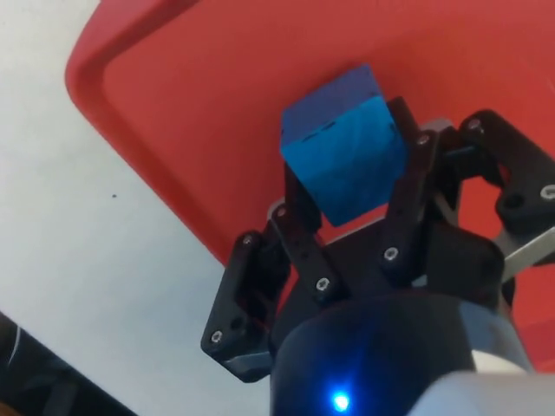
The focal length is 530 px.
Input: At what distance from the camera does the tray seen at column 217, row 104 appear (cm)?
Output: 29.9
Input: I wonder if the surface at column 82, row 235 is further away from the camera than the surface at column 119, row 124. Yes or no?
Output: yes
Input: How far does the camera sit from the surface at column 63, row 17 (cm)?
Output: 27.4
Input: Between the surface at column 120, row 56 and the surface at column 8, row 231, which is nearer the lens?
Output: surface at column 120, row 56
